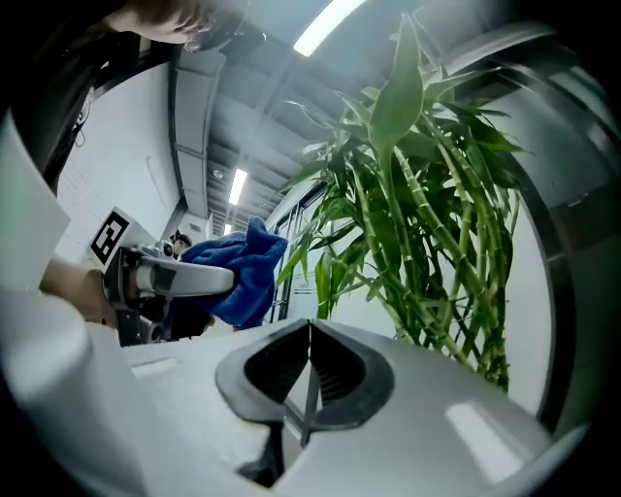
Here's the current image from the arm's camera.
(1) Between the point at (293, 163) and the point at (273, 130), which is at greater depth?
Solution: The point at (293, 163)
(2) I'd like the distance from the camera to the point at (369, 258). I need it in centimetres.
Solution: 80 cm
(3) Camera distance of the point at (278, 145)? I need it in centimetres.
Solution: 206 cm
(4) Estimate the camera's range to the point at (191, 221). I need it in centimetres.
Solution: 370 cm
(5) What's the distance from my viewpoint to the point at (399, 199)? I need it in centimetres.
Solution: 29 cm
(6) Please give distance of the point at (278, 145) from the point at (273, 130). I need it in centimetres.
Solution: 26 cm
